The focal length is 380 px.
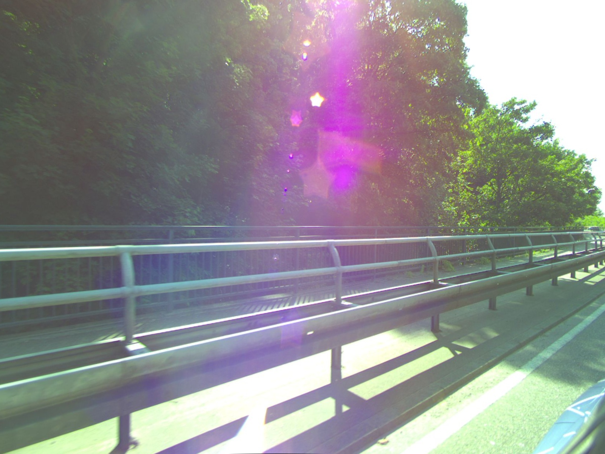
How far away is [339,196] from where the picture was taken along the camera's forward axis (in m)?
15.2

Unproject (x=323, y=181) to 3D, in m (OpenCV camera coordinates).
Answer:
(0.83, -1.74, 15.03)

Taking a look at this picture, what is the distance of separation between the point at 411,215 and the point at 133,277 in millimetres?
15175

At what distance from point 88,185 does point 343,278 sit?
389 inches

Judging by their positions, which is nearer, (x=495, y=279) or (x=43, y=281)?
(x=495, y=279)

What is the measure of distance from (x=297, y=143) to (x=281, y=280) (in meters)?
4.60

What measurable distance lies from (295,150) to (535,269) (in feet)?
33.8

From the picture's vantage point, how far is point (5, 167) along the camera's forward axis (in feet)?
18.9

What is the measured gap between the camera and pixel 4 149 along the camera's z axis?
6510 millimetres

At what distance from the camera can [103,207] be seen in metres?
9.32

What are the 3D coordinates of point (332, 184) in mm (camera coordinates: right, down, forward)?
(1183, -1619, 15130)

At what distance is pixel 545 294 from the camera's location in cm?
763

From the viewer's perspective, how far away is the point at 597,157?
32.0 metres

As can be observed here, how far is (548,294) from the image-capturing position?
7.60 meters

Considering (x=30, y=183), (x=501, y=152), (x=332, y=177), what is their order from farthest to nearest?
(x=501, y=152) > (x=332, y=177) > (x=30, y=183)

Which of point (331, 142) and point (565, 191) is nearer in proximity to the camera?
point (331, 142)

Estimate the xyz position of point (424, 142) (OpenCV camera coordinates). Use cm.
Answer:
(613, -411, 1939)

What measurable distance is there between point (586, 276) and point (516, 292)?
4.44 m

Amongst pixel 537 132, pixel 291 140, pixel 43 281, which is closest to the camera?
pixel 43 281

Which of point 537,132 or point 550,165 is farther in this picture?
point 537,132

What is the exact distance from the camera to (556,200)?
3038 centimetres

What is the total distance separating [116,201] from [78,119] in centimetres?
221

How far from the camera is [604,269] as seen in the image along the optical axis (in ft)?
40.6
